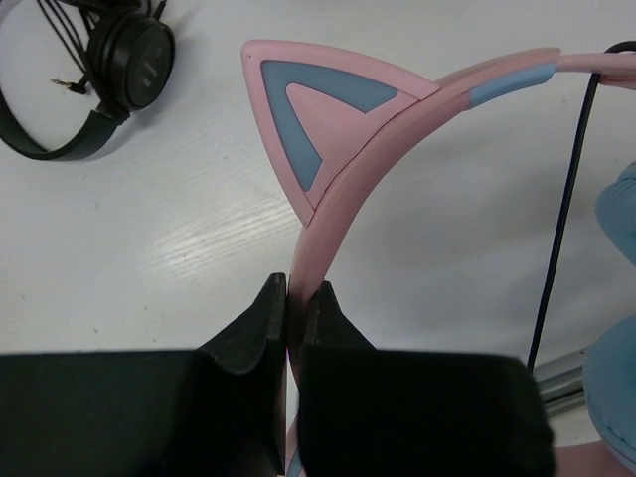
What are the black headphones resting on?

A white surface

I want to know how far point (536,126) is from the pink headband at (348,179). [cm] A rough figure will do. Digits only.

27

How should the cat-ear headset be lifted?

Gently by the band, without snagging the cable

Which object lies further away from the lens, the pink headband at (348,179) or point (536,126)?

point (536,126)

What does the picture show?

A black gripper is at a pink and blue cat-ear headband, with black headphones lying on a white surface nearby.

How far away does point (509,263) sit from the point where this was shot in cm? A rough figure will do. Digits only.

32

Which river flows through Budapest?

The Danube

